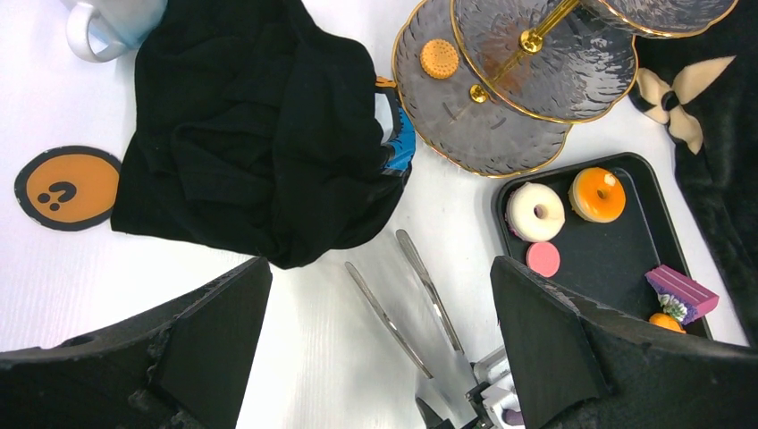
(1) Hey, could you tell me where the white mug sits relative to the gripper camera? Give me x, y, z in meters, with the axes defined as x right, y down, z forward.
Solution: [-0.242, -0.177, 0.348]
